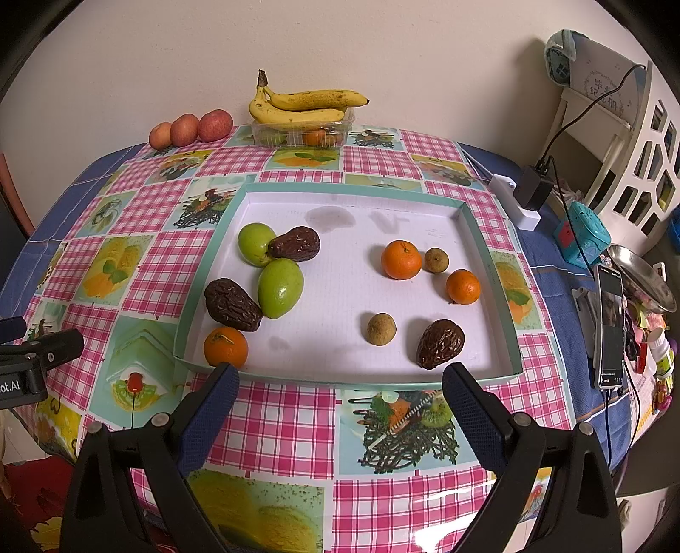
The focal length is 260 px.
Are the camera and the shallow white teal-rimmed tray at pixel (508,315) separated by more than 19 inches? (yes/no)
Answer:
no
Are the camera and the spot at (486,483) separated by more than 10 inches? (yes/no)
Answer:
no
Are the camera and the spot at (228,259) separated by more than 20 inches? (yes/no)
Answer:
no
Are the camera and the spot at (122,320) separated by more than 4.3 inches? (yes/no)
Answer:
yes
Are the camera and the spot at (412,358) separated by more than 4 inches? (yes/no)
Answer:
yes
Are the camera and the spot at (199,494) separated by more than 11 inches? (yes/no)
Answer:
no
